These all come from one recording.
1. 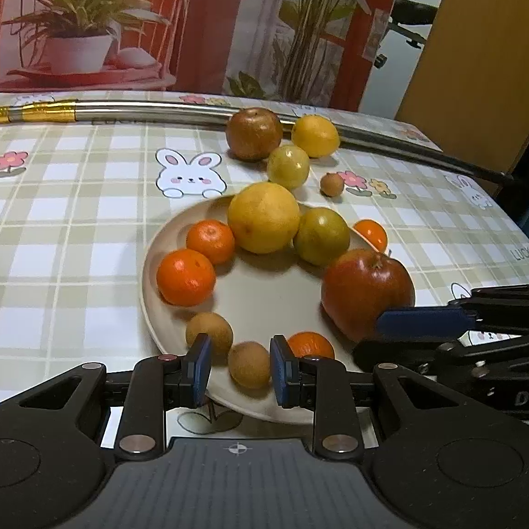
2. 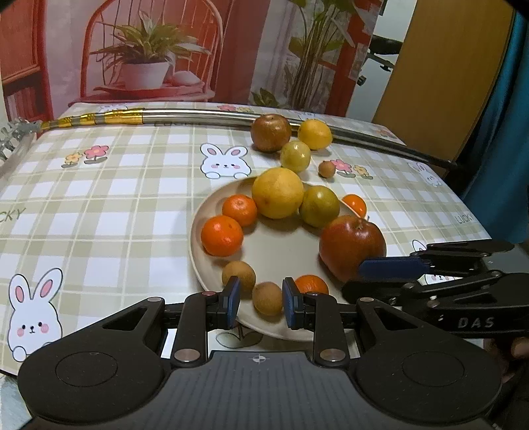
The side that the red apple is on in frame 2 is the right.
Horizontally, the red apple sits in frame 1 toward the right.
